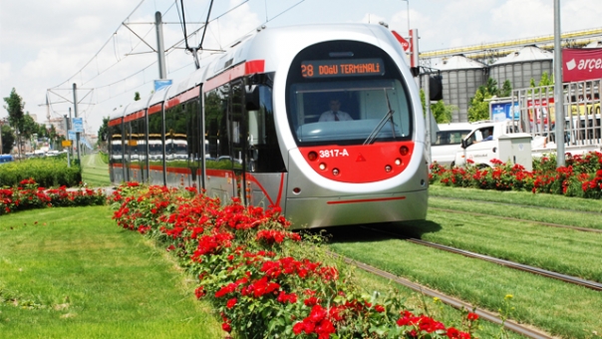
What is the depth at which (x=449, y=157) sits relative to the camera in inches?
1291

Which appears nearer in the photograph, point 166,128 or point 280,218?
point 280,218

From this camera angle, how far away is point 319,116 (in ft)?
39.7

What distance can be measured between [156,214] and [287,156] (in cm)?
311

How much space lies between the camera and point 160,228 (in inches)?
473

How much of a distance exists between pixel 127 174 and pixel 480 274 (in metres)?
24.9

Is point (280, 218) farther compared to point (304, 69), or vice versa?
point (304, 69)

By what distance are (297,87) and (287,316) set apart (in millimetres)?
7066

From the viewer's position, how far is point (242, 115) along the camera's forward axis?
13305mm

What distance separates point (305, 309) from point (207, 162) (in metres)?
11.7

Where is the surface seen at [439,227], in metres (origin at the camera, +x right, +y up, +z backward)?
(2.21, -0.93, -13.32)

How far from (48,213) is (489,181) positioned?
11817mm

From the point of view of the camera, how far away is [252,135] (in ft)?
41.8

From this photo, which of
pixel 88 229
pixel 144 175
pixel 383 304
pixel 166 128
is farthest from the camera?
pixel 144 175

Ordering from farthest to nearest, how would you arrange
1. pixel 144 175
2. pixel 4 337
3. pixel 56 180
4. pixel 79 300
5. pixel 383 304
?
pixel 56 180 → pixel 144 175 → pixel 79 300 → pixel 4 337 → pixel 383 304

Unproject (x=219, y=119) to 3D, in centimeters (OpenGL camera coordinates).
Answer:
(-150, 93, -1542)

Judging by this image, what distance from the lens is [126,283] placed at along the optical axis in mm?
9320

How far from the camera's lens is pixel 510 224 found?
13234 millimetres

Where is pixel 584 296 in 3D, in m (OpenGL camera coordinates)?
(2.54, -1.14, -7.47)

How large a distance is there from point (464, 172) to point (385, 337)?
19.2 metres

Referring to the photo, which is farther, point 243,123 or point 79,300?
point 243,123

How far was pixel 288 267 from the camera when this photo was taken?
623 centimetres

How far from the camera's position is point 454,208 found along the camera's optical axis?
16.9m
